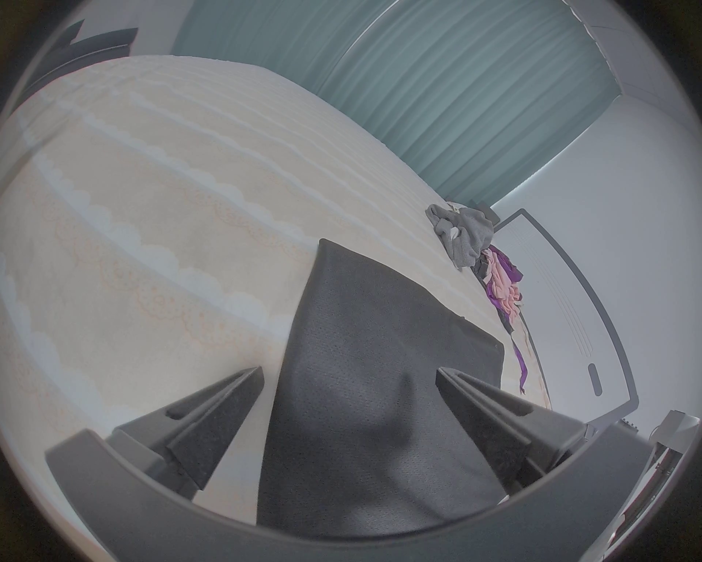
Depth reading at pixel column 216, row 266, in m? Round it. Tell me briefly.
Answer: Depth: 0.10 m.
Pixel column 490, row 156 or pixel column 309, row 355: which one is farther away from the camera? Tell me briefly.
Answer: Pixel column 490, row 156 is further.
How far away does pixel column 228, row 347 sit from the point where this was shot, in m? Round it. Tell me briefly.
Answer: Maybe 0.08 m.
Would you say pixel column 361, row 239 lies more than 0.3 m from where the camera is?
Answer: No.
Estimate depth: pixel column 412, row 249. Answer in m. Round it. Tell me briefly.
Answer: The depth is 0.28 m.
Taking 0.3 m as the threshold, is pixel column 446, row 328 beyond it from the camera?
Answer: No.
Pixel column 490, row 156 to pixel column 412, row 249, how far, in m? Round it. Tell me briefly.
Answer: Roughly 1.64 m in a straight line.
